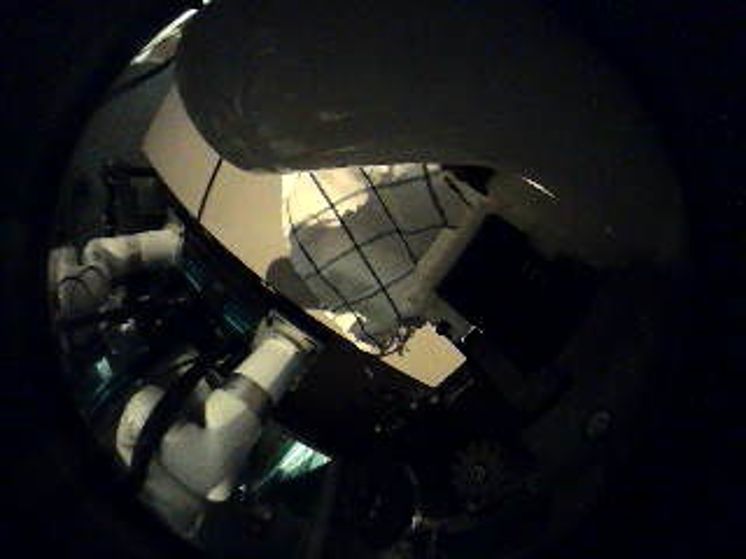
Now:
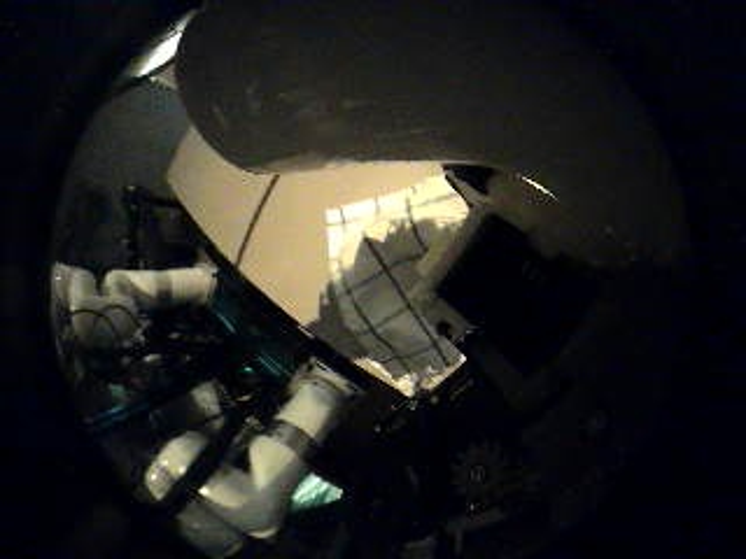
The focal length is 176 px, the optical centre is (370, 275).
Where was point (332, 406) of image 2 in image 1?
[290, 361]
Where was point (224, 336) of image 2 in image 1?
[193, 298]
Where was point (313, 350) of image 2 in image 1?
[274, 305]
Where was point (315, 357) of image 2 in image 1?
[274, 310]
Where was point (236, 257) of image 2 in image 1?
[198, 210]
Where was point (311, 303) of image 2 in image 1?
[265, 251]
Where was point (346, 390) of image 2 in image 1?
[305, 344]
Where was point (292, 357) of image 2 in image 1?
[254, 313]
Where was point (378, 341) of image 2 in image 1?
[326, 285]
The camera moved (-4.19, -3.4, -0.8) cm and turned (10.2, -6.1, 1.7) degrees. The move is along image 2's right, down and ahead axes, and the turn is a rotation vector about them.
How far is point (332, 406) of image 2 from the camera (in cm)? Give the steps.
In image 1: (290, 361)
Lens distortion: too large to triangulate
Estimated depth ≈ 29.3 cm
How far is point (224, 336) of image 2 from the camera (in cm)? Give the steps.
In image 1: (193, 298)
Lens distortion: too large to triangulate
Estimated depth ≈ 41.1 cm
